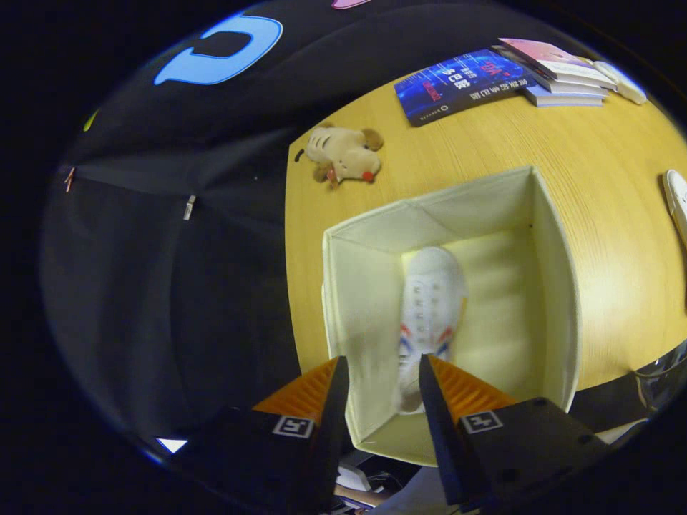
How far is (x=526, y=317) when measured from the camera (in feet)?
0.698

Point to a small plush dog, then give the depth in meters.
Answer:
(343, 154), 0.410 meters

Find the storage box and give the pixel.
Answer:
(556, 286)

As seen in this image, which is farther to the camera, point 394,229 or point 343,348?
point 394,229

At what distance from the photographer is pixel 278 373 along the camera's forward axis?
80.0 cm

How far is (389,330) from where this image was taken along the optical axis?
272mm

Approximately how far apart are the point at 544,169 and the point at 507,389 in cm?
35.7

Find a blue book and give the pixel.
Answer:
(459,86)

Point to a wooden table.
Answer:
(606, 179)

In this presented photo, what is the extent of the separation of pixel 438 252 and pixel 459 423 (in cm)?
26.0

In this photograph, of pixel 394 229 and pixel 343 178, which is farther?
pixel 343 178

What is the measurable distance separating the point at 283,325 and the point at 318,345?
0.489 metres

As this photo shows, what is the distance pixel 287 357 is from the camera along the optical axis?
2.783 feet

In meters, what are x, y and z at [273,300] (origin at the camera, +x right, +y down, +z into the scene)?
(-0.290, 0.195, 0.909)

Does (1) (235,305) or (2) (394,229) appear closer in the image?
(2) (394,229)

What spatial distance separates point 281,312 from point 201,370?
0.437m

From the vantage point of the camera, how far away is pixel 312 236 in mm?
523

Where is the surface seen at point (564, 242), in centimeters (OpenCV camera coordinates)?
(13.0, -1.2, 9.4)

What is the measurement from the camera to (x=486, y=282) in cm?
25.5

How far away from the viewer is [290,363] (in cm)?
84.7

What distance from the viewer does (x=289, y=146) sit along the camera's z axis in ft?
2.367
